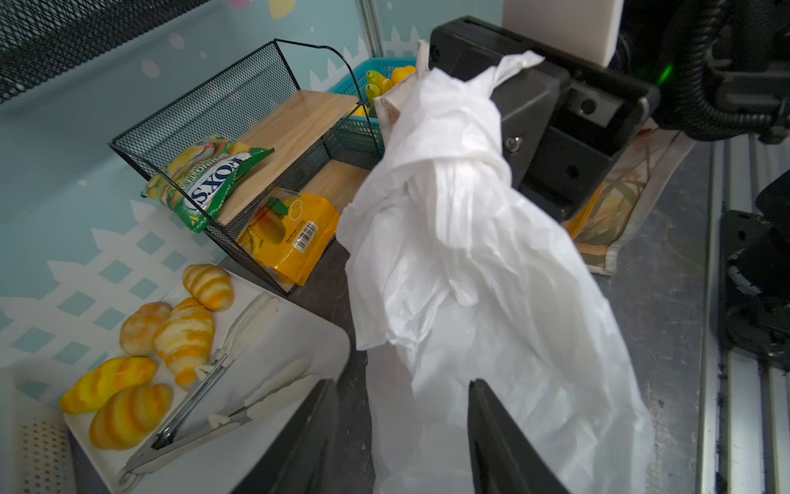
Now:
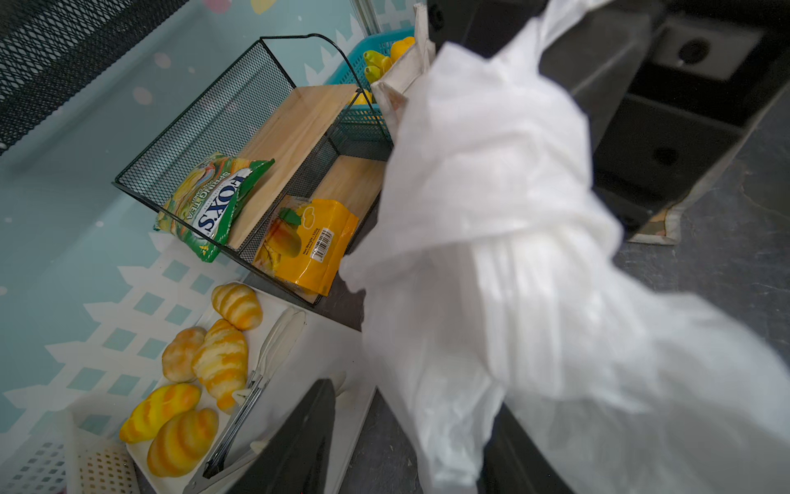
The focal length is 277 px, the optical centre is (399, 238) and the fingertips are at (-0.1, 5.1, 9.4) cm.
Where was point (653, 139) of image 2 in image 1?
[565, 159]
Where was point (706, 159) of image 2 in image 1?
[595, 177]
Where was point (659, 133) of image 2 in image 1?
[568, 156]
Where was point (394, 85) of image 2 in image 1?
[393, 102]
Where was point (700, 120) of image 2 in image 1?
[590, 149]
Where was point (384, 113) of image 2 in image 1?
[381, 125]
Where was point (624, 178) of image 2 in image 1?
[548, 185]
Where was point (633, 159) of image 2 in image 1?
[553, 172]
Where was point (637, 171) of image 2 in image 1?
[560, 185]
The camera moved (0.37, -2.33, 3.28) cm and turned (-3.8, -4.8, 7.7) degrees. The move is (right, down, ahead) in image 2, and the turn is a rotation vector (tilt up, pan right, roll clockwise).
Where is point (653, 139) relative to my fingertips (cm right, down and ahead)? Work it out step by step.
In image 1: (565, 159)
Lens distortion: small
Without the rotation = (565, 159) rotated by (3.8, 4.8, -7.7) degrees = (588, 109)
Parallax in x = 588 - 653 = -65 px
Pixels from centre = 588 - 399 = 189 px
Depth = (focal length · move right - pixels from centre · move ahead) / parallax = (277 · 0.37 - 189 · 3.28) / (-65) = (102.49 - 619.92) / (-65) = -517.43 / (-65) = 8.0 cm
Right of the camera = (x - centre x) · depth / focal length = (653 - 399) · 8.0 / 277 = 7.3 cm
Down from the camera = (y - centre y) · depth / focal length = (139 - 238) · 8.0 / 277 = -2.9 cm
From the fingertips = (right, down, depth) - fingertips = (7.3, -2.9, 8.0) - (-0.1, 5.1, 9.4) = (7.4, -8.0, -1.4) cm
Between the fingers? no
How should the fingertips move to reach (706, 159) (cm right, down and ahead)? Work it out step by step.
In image 1: (595, 177)
Lens distortion: small
Without the rotation = (595, 177) rotated by (3.8, 4.8, -7.7) degrees = (624, 123)
Parallax in x = 624 - 706 = -82 px
Pixels from centre = 624 - 399 = 225 px
Depth = (focal length · move right - pixels from centre · move ahead) / parallax = (277 · 0.37 - 225 · 3.28) / (-82) = (102.49 - 738) / (-82) = -635.51 / (-82) = 7.8 cm
Right of the camera = (x - centre x) · depth / focal length = (706 - 399) · 7.8 / 277 = 8.6 cm
Down from the camera = (y - centre y) · depth / focal length = (159 - 238) · 7.8 / 277 = -2.2 cm
From the fingertips = (right, down, depth) - fingertips = (8.6, -2.2, 7.8) - (-0.1, 5.1, 9.4) = (8.7, -7.3, -1.6) cm
Between the fingers? no
